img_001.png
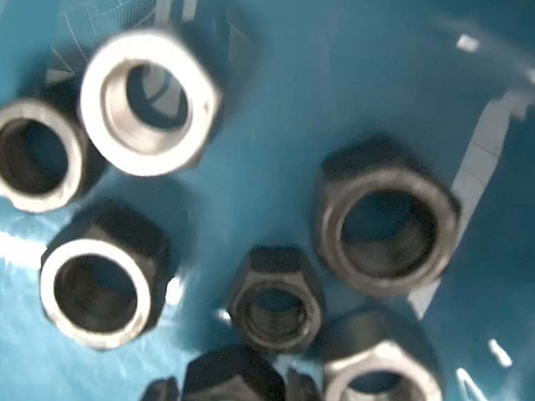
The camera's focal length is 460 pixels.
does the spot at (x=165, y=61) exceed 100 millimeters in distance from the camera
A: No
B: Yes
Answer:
A
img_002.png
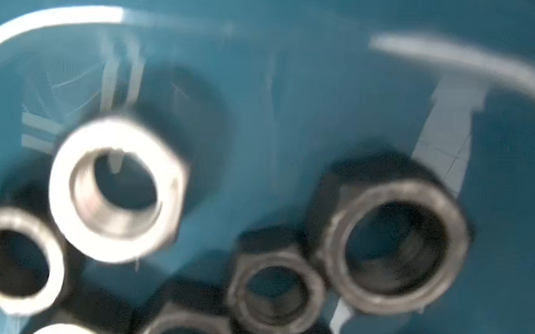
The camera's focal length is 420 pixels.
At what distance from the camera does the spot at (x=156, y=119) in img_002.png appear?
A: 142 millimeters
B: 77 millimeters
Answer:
B
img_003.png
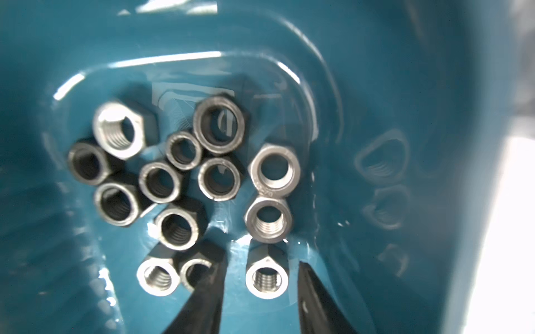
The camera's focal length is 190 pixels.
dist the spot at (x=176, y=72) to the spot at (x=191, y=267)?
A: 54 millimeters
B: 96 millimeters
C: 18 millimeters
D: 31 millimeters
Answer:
B
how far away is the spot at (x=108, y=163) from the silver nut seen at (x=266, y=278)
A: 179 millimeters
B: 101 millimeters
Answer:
B
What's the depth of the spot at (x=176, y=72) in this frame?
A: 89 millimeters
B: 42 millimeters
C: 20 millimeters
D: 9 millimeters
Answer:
A
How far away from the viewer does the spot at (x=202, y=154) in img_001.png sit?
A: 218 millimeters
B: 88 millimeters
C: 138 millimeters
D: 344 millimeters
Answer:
B
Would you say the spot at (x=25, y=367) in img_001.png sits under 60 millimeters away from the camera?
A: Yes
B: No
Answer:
B
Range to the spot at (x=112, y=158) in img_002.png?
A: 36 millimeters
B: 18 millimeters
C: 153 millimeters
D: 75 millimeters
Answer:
D
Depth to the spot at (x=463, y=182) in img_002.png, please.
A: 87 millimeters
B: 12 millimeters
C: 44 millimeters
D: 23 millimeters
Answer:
A
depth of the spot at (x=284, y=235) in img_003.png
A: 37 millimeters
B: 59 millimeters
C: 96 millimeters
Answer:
C
